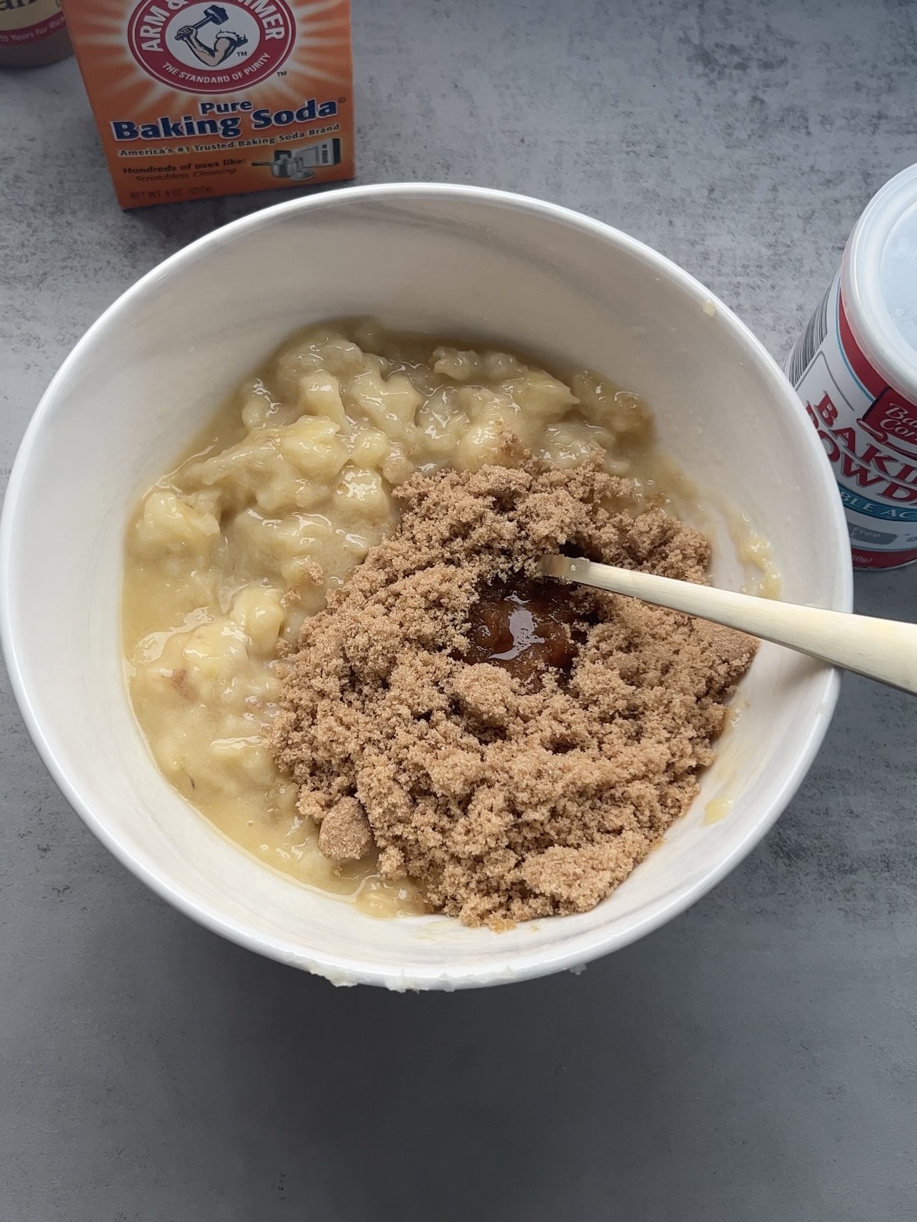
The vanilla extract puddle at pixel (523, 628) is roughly 1.1 inches across.
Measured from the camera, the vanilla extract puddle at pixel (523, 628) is 15.0 inches away.
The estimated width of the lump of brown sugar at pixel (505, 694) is 4.4 inches.
